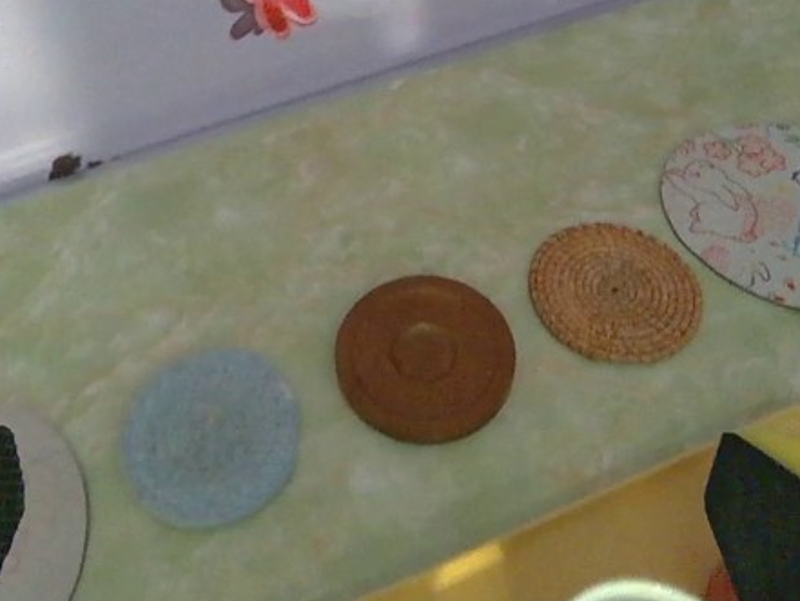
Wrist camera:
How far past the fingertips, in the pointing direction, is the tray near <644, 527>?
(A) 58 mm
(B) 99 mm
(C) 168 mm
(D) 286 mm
(C) 168 mm
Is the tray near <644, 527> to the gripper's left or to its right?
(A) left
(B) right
(B) right
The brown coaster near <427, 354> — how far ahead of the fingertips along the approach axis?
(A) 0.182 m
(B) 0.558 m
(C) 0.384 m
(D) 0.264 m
(D) 0.264 m
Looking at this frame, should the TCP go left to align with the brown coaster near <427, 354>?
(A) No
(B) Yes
(A) No
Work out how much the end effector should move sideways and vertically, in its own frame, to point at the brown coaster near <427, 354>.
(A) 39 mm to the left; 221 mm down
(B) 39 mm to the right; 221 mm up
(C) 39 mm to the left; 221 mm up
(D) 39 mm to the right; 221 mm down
(D) 39 mm to the right; 221 mm down
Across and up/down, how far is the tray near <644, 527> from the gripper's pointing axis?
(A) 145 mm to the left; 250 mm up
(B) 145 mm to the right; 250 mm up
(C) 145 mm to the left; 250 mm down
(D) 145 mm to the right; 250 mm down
(D) 145 mm to the right; 250 mm down
